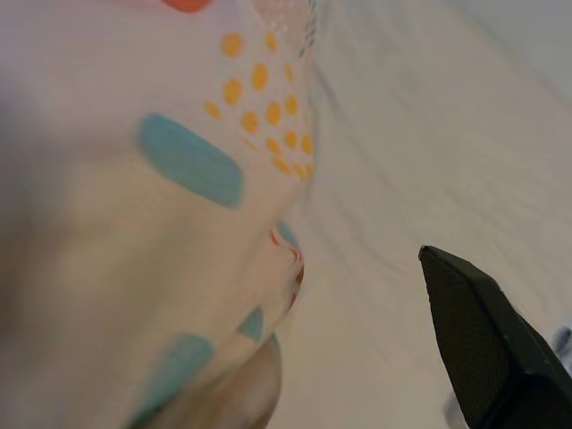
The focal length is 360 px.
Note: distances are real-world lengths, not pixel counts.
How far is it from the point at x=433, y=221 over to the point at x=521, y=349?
Around 37.2 cm.
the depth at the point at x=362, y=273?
Around 32.9 cm.
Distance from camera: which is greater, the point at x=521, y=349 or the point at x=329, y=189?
Probably the point at x=329, y=189.
